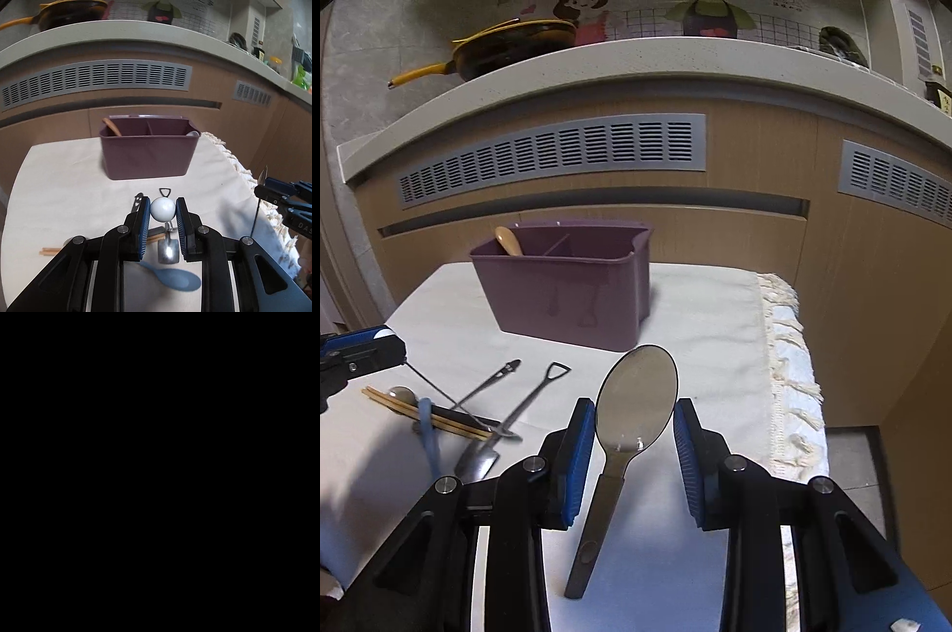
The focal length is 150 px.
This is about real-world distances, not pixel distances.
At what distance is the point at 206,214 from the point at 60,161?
356 millimetres

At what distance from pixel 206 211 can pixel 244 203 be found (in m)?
0.100

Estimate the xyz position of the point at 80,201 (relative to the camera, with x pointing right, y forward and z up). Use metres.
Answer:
(-0.142, 0.242, -0.083)

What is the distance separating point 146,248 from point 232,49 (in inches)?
21.52

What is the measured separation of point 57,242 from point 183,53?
0.511 meters

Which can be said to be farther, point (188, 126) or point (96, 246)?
point (188, 126)

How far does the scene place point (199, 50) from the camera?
0.317m

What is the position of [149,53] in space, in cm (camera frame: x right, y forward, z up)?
(-1.8, 31.5, 26.4)

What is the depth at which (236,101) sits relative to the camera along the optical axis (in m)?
0.481

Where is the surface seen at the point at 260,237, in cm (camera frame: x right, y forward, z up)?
(20.1, 20.2, -15.7)

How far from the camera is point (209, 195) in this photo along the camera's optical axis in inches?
11.30

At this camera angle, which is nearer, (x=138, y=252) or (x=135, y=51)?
(x=138, y=252)

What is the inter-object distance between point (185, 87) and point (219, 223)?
371 mm

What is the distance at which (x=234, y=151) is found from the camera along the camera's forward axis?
0.663 metres

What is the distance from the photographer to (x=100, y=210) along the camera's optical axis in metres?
0.235

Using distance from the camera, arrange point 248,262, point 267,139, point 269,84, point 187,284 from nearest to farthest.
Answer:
point 248,262 < point 187,284 < point 269,84 < point 267,139

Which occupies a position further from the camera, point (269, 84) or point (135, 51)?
point (269, 84)

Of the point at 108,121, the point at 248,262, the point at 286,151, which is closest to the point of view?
the point at 248,262

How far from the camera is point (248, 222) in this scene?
0.759 feet

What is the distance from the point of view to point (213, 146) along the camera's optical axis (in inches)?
17.07

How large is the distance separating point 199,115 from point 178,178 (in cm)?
26.4

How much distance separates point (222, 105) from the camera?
1.560 feet

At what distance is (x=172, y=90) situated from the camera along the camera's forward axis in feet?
1.301
